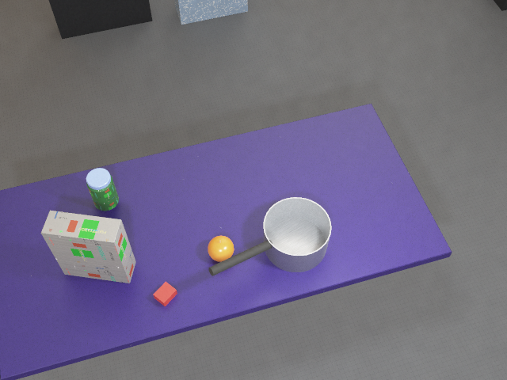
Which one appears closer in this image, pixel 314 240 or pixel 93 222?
pixel 93 222

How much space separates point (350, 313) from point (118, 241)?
1305mm

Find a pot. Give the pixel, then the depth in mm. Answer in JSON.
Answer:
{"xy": [290, 235], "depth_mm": 1628}

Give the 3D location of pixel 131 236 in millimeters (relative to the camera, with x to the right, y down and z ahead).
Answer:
(-322, 123, 1632)

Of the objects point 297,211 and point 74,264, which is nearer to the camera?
point 74,264

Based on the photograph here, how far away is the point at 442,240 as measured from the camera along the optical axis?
1624mm

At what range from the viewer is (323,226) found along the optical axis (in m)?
1.606

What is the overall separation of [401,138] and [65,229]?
1.950m

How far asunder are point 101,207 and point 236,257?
1.397ft

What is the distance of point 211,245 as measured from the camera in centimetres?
155.3

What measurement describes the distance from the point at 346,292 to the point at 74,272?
1.279 m

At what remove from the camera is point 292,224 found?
1.647 metres

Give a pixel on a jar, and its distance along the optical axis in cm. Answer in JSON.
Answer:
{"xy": [102, 189], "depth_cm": 159.4}

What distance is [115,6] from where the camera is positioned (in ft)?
10.711

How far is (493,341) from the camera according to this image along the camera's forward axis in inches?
93.99

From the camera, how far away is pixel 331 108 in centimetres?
305.5

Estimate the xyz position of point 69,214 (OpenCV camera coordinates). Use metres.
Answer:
(-0.424, 0.056, 1.422)

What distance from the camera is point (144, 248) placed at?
5.288ft

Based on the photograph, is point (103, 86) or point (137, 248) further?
point (103, 86)
